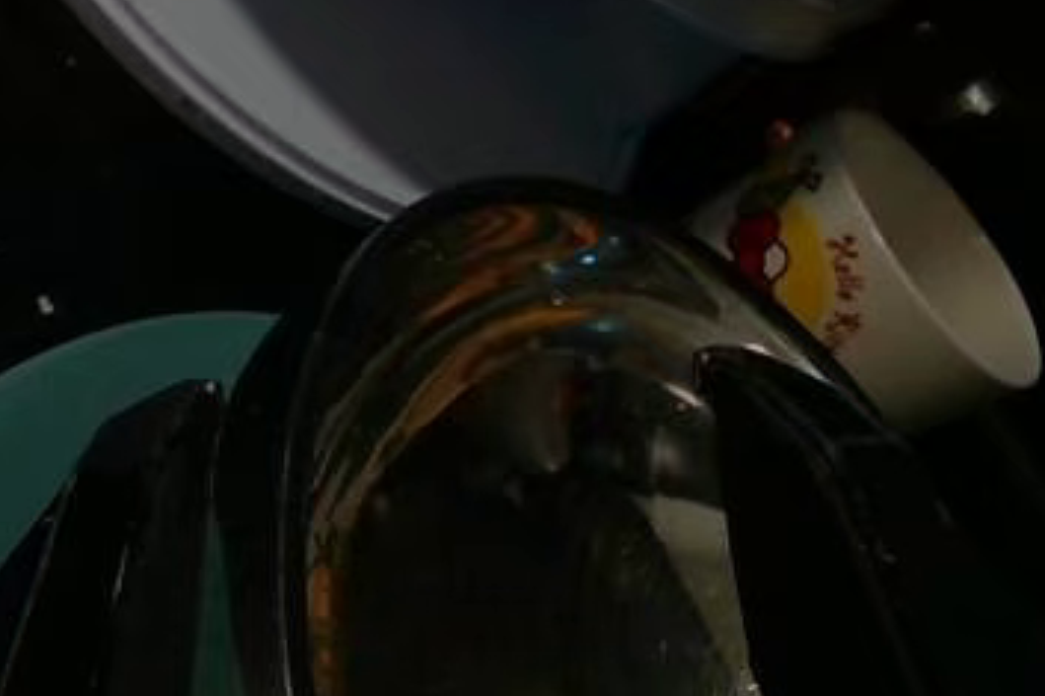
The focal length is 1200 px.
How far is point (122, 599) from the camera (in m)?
0.08
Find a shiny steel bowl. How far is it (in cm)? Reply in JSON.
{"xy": [569, 564], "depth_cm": 17.3}
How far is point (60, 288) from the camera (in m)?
0.25
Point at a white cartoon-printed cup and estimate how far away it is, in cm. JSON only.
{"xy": [895, 270], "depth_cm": 32.5}
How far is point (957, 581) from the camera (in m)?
0.08
